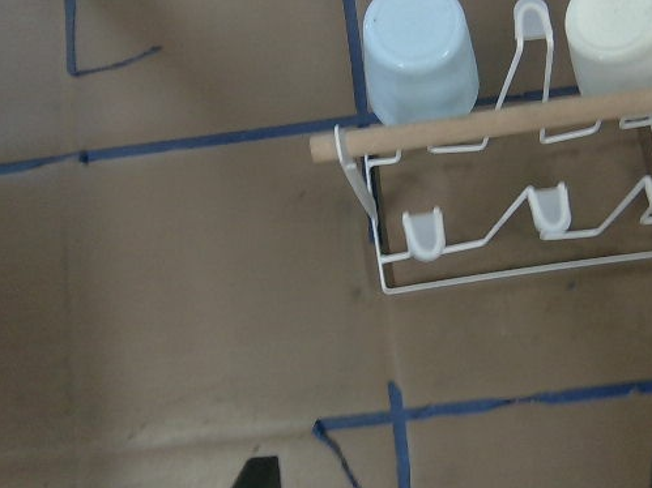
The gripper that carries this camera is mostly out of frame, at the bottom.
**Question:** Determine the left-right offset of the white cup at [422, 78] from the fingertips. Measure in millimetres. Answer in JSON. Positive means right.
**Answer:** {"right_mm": -10}

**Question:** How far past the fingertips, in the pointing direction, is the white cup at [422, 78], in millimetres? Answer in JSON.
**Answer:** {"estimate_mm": 187}

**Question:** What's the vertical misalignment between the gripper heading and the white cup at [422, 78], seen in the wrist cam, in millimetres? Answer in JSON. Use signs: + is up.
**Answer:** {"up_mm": 131}

